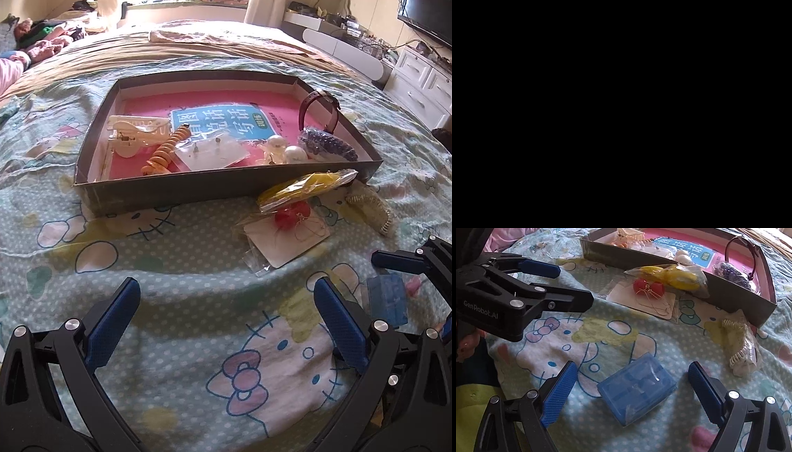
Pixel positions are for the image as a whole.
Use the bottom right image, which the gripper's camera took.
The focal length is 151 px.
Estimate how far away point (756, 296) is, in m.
0.111
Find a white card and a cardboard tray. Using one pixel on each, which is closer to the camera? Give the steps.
White card: at (626, 296), depth ~ 15.8 cm
Cardboard tray: at (743, 306), depth ~ 12.9 cm
Comparison: 12.9 < 15.8
Closer: cardboard tray
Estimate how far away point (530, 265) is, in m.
0.145
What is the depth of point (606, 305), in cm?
14.8
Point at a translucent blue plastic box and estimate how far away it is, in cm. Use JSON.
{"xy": [636, 386], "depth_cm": 8.2}
